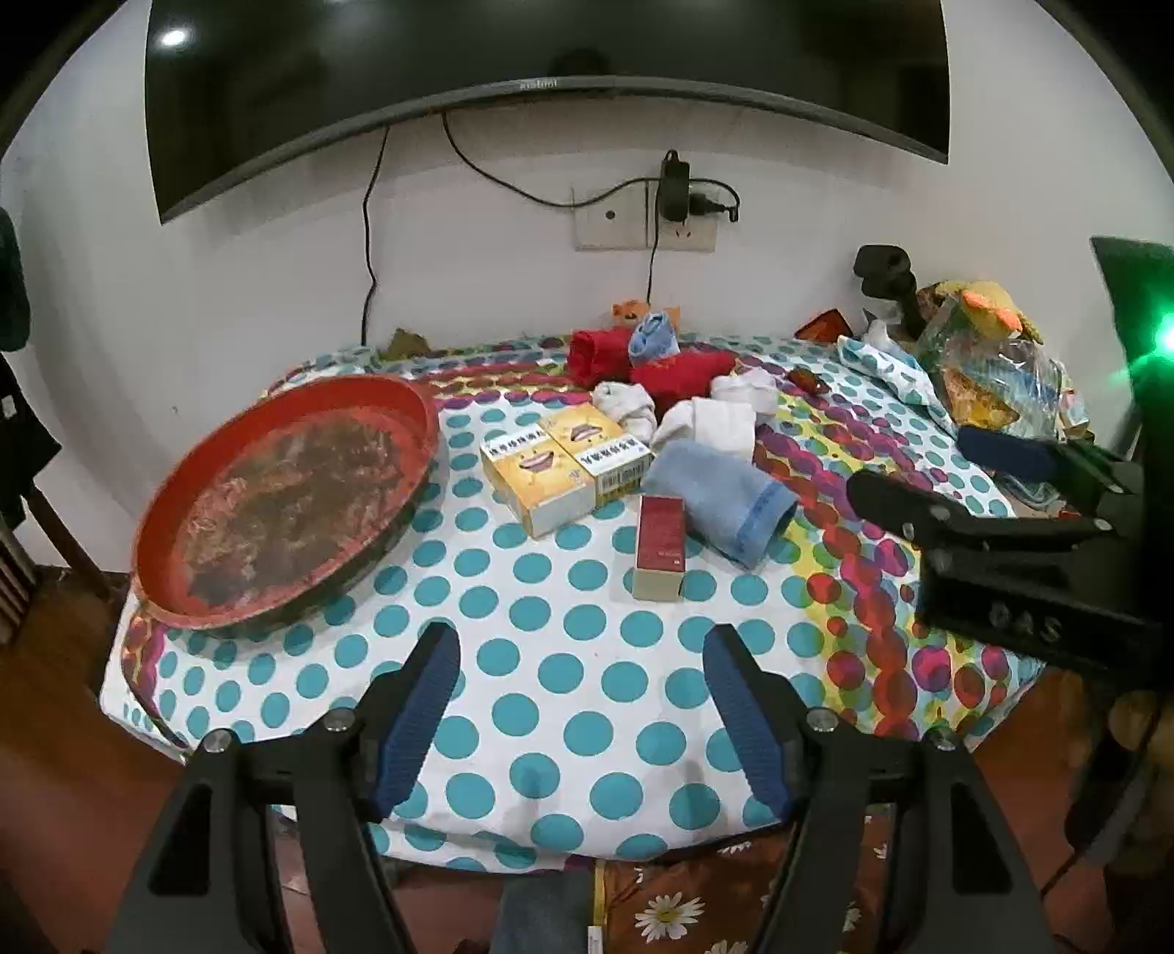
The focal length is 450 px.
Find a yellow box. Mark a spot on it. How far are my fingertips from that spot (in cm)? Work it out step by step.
Where the fingertips would meet: at (578, 624), depth ≈ 13.1 cm
Yellow box: at (548, 492), depth ≈ 29.2 cm
Ahead = object depth − fingertip depth = 29.2 − 13.1 = 16.1 cm
Right of the fingertips ≈ -2.0 cm
Down from the fingertips ≈ -4.4 cm
Total distance = √(ahead² + right² + down²) = √(16.1² + (-2.0)² + (-4.4)²) = 16.8 cm
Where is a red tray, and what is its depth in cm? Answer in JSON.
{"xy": [275, 508], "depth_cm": 33.7}
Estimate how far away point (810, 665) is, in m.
0.22
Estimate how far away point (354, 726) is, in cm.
7.1
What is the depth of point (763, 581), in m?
0.27
